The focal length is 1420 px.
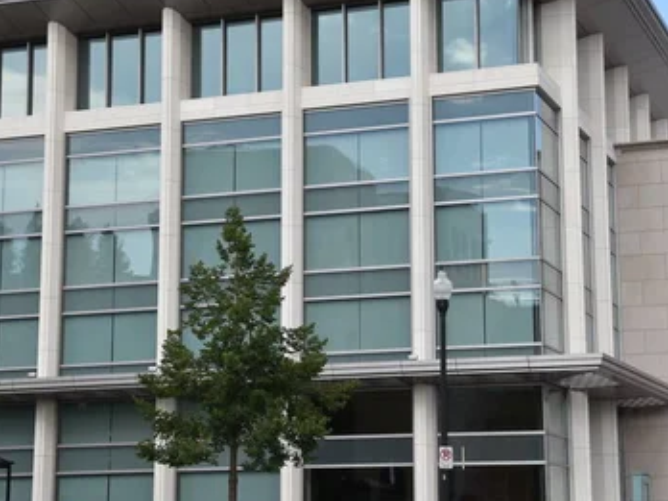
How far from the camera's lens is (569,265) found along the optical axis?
3979 cm

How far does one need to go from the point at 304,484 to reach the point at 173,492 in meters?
3.93

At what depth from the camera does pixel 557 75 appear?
1600 inches

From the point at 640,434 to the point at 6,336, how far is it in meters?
19.8

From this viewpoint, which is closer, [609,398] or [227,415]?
[227,415]

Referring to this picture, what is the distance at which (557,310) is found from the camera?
39.3 meters

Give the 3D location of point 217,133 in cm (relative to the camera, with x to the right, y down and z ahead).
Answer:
(-343, -346, 4187)

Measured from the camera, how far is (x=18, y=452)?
42.4m

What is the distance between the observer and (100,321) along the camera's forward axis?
42.2 meters

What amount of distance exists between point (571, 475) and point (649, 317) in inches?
325

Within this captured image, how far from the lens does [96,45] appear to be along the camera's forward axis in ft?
146

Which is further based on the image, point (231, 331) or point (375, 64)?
point (375, 64)

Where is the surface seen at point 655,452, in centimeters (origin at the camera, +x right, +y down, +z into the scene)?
(998, 626, 4399)

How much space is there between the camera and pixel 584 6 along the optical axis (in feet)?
137

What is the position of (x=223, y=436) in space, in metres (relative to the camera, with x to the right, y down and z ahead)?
(-2.43, 4.10, 31.33)

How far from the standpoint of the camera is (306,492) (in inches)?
1532

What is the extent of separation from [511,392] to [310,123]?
9.67 m

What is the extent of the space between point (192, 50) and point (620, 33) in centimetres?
1353

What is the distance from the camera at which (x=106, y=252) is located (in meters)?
42.4

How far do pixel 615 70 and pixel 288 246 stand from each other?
14626mm
